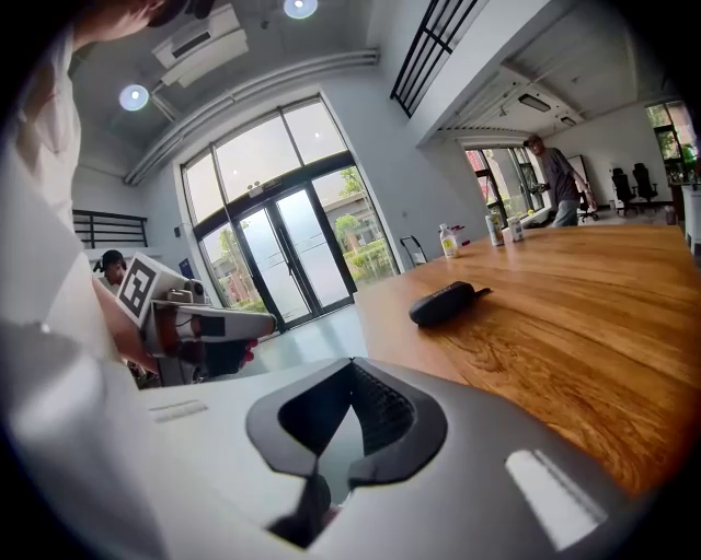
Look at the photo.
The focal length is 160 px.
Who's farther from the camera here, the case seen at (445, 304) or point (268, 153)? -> Point (268, 153)
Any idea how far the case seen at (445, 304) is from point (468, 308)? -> 0.05 m
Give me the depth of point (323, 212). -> 2.93 m
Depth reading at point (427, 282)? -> 0.58 m
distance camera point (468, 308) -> 0.32 m
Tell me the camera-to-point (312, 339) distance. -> 2.36 m
